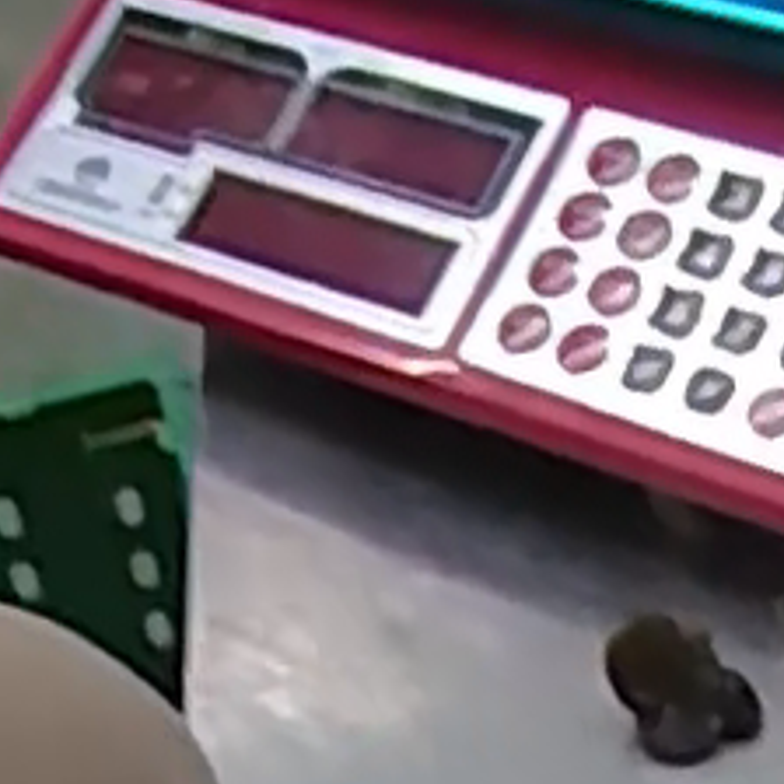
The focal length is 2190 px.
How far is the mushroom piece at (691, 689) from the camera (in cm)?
48.9
